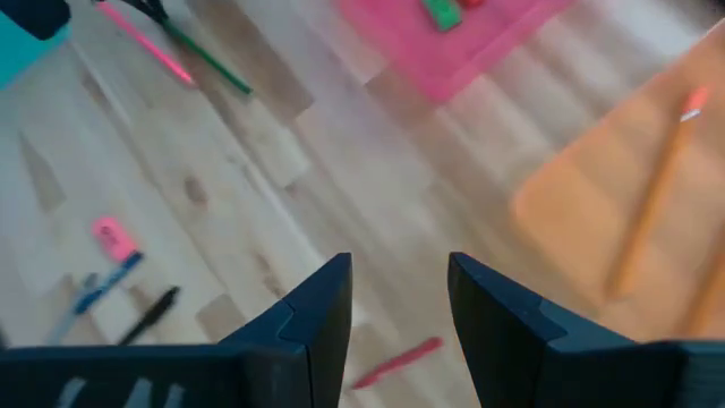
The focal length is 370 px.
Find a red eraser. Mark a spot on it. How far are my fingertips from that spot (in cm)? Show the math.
Where the fingertips would meet: at (405, 268), depth: about 10.9 cm
Red eraser: at (117, 243), depth: about 37.0 cm
Ahead = object depth - fingertip depth = 37.0 - 10.9 = 26.1 cm
Right of the fingertips: about -26.7 cm
Down from the fingertips: about 2.0 cm
Straight-line distance = sqrt(ahead^2 + right^2 + down^2) = sqrt(26.1^2 + (-26.7)^2 + 2.0^2) = 37.4 cm
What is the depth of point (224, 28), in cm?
39.3
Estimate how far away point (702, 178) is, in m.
0.301
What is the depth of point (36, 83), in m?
0.419
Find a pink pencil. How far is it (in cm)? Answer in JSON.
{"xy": [137, 34], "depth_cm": 40.9}
